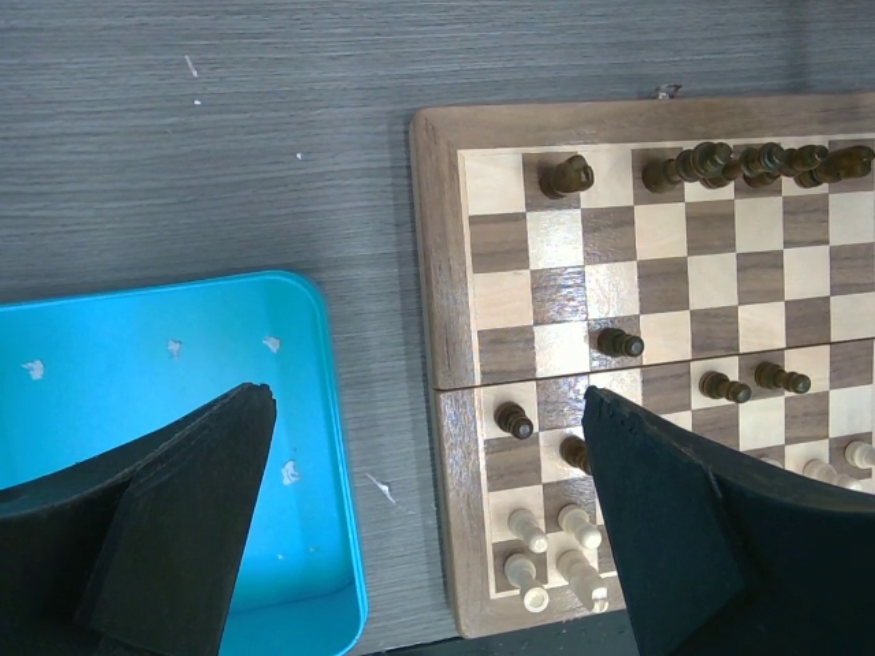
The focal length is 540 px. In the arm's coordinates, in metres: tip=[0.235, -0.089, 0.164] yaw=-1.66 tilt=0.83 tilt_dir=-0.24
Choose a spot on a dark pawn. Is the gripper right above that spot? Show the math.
Dark pawn: at (512, 420)
Going straight down, the gripper lands at: (386, 348)
Gap right in the image ≈ 0.060 m
Gap up in the image ≈ -0.034 m
Image right, in the arm's axes = (cos(yaw), sin(yaw)) = (cos(-1.66), sin(-1.66)) = (-0.089, -0.996)
Image up, in the arm's axes = (-sin(yaw), cos(yaw)) = (0.996, -0.089)
Move = gap right × image right + gap up × image up = 0.060 × (-0.089, -0.996) + (-0.034) × (0.996, -0.089) = (-0.039, -0.057) m
New position = tip + move = (0.235, -0.089) + (-0.039, -0.057) = (0.196, -0.146) m
Distance to move = √((-0.039)² + (-0.057)²) = 0.069 m
Lined up (within 0.02 m)? 0.069 ≥ 0.02, so no
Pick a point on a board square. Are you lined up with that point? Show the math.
Board square: at (557, 287)
Going straight down, the gripper lands at: (386, 348)
Gap right in the image ≈ 0.087 m
Gap up in the image ≈ 0.033 m
Image right, in the arm's axes = (cos(yaw), sin(yaw)) = (cos(-1.66), sin(-1.66)) = (-0.089, -0.996)
Image up, in the arm's axes = (-sin(yaw), cos(yaw)) = (0.996, -0.089)
Move = gap right × image right + gap up × image up = 0.087 × (-0.089, -0.996) + 0.033 × (0.996, -0.089) = (0.025, -0.090) m
New position = tip + move = (0.235, -0.089) + (0.025, -0.090) = (0.260, -0.179) m
Distance to move = √(0.025² + (-0.090)²) = 0.093 m
Lined up (within 0.02 m)? 0.093 ≥ 0.02, so no
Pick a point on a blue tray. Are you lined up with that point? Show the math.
Blue tray: at (99, 369)
Going straight down, the gripper lands at: (386, 348)
Gap right in the image ≈ -0.147 m
Gap up in the image ≈ -0.009 m
Image right, in the arm's axes = (cos(yaw), sin(yaw)) = (cos(-1.66), sin(-1.66)) = (-0.089, -0.996)
Image up, in the arm's axes = (-sin(yaw), cos(yaw)) = (0.996, -0.089)
Move = gap right × image right + gap up × image up = -0.147 × (-0.089, -0.996) + (-0.009) × (0.996, -0.089) = (0.004, 0.147) m
New position = tip + move = (0.235, -0.089) + (0.004, 0.147) = (0.239, 0.058) m
Distance to move = √(0.004² + 0.147²) = 0.147 m
Lined up (within 0.02 m)? 0.147 ≥ 0.02, so no
